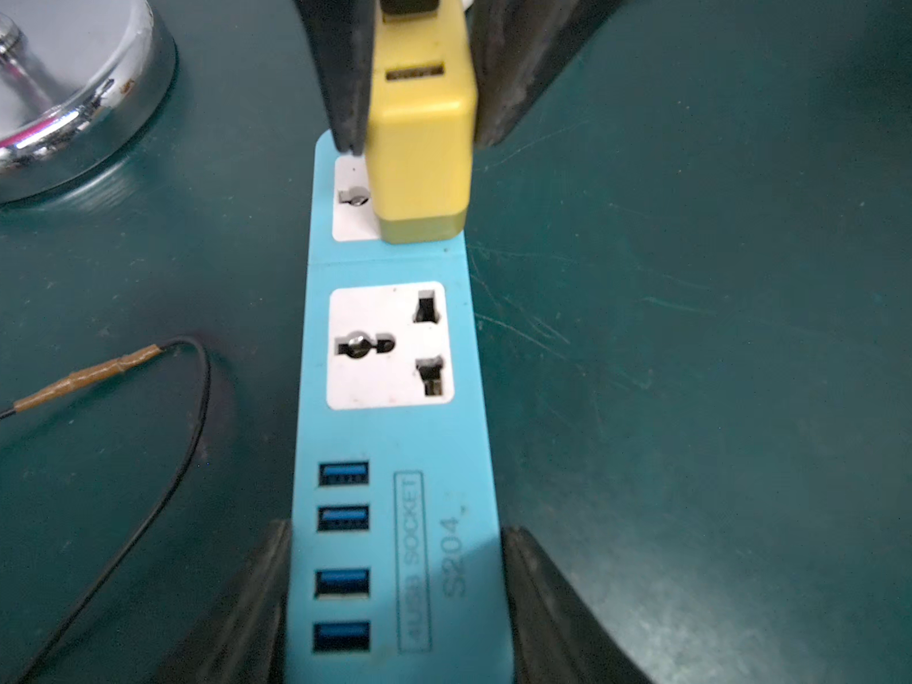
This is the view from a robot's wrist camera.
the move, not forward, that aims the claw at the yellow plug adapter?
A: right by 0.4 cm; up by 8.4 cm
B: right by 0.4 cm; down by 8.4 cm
A
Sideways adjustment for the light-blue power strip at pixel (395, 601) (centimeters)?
Left by 0.1 cm
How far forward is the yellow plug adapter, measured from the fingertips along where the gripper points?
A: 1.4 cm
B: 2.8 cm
B
